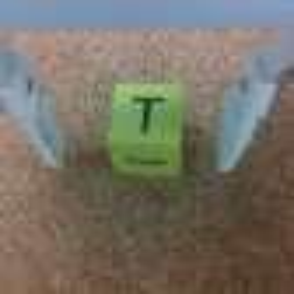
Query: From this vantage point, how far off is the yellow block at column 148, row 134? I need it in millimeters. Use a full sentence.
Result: From the lens, the yellow block at column 148, row 134 is about 166 millimeters away.
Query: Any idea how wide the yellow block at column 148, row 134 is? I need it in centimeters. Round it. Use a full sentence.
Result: Edge to edge, the yellow block at column 148, row 134 spans 3 centimeters.
